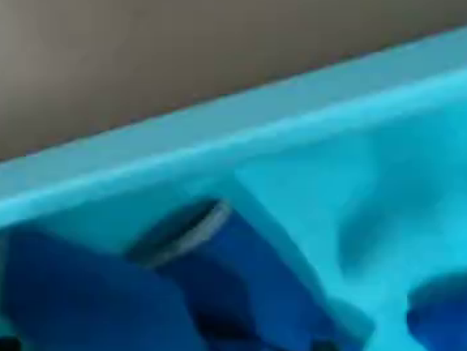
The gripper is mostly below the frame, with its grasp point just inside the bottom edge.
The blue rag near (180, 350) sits 0.7 cm from the gripper's fingertips.
